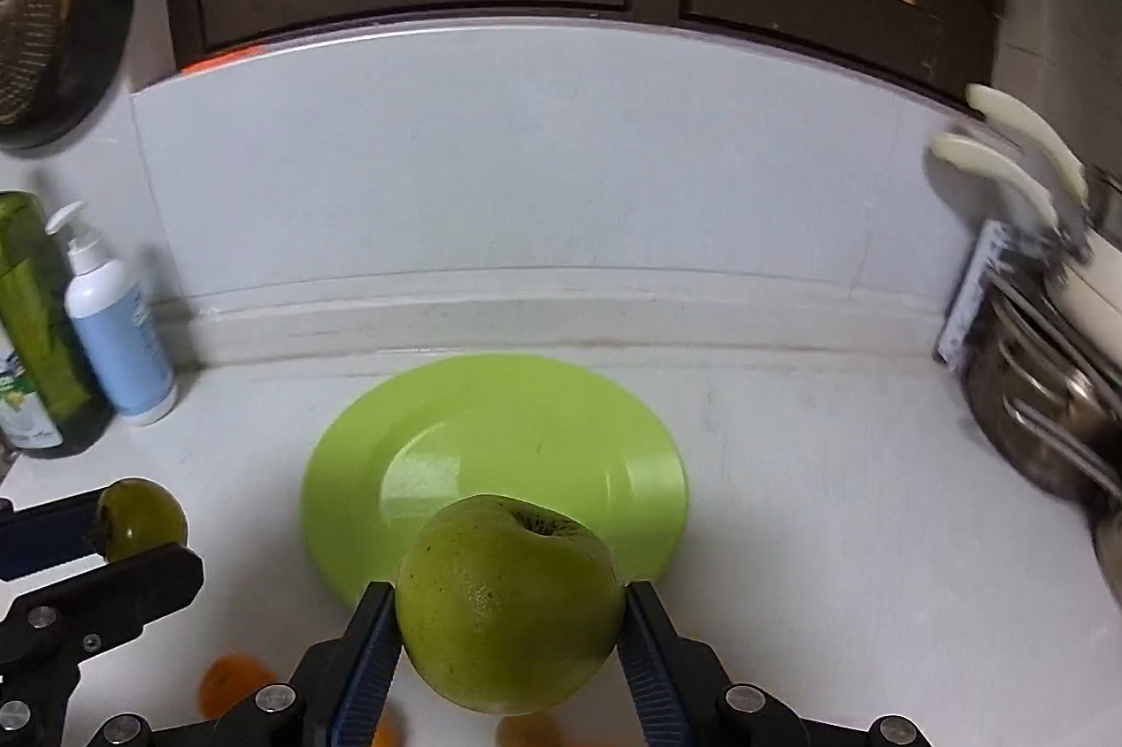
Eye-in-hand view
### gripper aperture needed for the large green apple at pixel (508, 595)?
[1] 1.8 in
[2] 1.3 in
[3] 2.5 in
[1]

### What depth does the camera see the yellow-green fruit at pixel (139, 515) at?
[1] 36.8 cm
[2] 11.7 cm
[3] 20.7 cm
[2]

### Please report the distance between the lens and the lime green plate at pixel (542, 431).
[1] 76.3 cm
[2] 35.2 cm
[2]

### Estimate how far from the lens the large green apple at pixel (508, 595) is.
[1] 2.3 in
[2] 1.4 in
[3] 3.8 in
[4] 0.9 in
[3]

